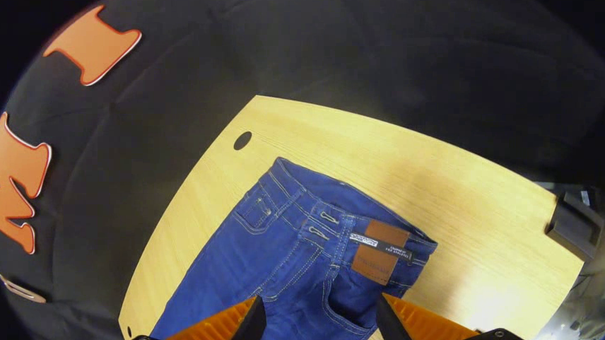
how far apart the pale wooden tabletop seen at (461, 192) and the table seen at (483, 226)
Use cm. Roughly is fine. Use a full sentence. A string stretched from the pale wooden tabletop seen at (461, 192) to the table seen at (483, 226) would measure 5 cm.
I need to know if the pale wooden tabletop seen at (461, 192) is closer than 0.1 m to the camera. No.
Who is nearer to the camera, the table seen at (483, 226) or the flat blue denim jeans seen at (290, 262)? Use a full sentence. Weighing the table seen at (483, 226) against the flat blue denim jeans seen at (290, 262) for camera distance, the nearer is the table.
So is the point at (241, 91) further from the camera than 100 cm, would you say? No.
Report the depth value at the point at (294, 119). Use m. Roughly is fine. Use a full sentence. In camera coordinates, the point at (294, 119) has a depth of 0.48 m.
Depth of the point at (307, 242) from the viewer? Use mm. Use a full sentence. In camera coordinates, the point at (307, 242) has a depth of 252 mm.
